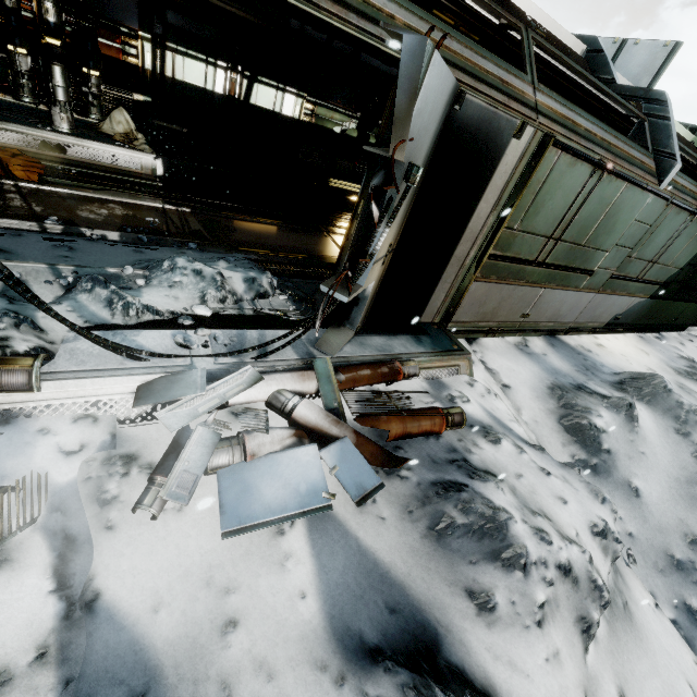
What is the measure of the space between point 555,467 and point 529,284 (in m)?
3.11

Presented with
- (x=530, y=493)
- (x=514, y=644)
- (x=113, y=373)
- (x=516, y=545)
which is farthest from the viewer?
(x=530, y=493)

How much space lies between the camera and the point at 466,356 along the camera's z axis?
196 inches

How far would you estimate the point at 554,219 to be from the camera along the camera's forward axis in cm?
485

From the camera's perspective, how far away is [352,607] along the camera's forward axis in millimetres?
2379

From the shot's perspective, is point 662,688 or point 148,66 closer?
point 662,688

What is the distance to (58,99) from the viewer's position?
686cm

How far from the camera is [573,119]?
457cm

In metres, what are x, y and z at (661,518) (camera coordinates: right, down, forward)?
(3.87, 2.11, 4.31)

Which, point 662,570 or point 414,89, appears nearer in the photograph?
point 414,89

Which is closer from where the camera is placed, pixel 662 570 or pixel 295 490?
pixel 295 490

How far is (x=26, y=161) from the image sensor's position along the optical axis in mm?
6230

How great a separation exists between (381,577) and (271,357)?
215cm

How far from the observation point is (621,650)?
9.41 feet

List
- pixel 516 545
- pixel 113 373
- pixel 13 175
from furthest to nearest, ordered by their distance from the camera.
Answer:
pixel 13 175 → pixel 113 373 → pixel 516 545

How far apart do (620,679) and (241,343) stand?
4.23m

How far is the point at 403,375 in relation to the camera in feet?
13.6

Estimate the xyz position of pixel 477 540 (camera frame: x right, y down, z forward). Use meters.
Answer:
(1.00, 1.49, 2.70)

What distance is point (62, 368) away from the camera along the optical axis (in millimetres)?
2709

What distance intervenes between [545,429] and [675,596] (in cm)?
209

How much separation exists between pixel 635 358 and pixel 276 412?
27.6ft

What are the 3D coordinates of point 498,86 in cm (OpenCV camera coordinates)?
(161, -282, 375)

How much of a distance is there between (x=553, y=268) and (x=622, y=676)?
497 cm
